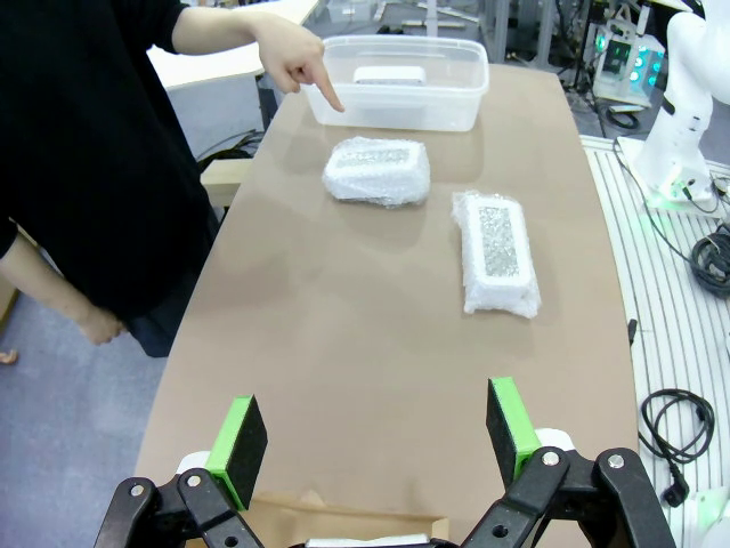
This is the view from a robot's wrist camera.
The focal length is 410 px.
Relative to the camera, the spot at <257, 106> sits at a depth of 237.0 centimetres.
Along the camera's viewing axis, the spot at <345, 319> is 51.5 centimetres out.
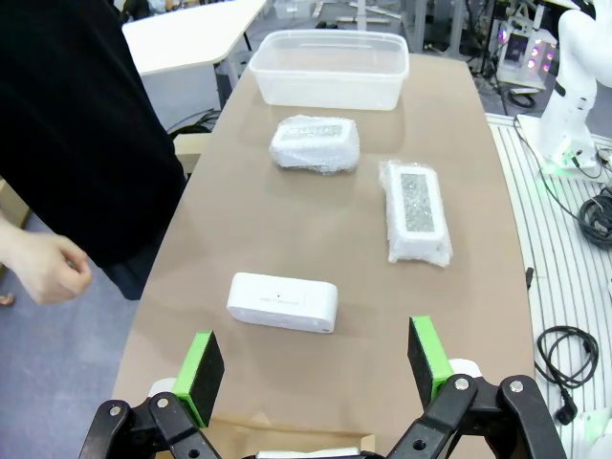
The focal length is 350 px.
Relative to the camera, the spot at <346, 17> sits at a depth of 293.9 centimetres.
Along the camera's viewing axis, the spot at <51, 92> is 37.8 centimetres out.
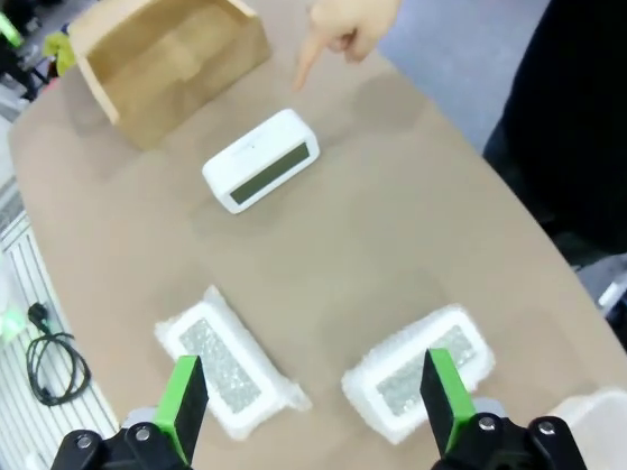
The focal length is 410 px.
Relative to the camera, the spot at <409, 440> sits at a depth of 42.5 centimetres.
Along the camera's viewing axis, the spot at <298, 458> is 43.4 centimetres out.
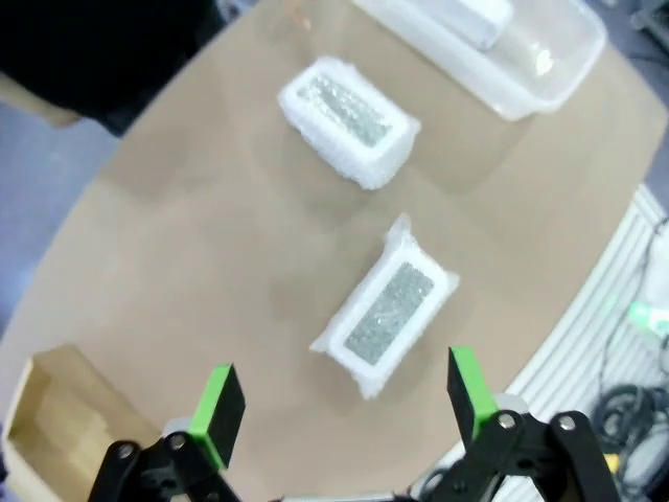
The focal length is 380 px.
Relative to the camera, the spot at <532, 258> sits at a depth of 43.8 centimetres.
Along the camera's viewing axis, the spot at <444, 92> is 44.5 centimetres out.
